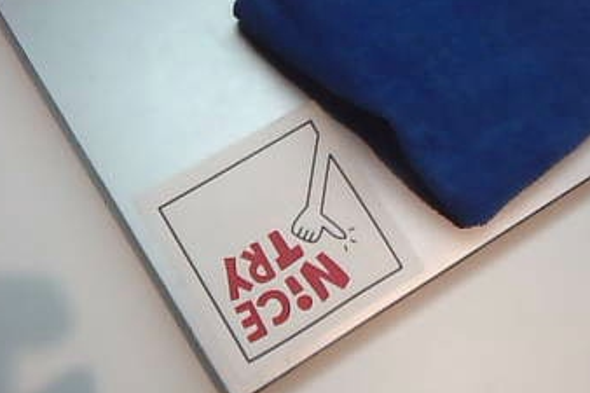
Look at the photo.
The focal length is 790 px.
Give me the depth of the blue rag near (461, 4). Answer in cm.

Maybe 34.4 cm.

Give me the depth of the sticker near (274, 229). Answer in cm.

Maybe 34.3 cm.

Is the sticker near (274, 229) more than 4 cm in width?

yep

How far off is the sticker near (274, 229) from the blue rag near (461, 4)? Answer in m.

approx 0.127 m

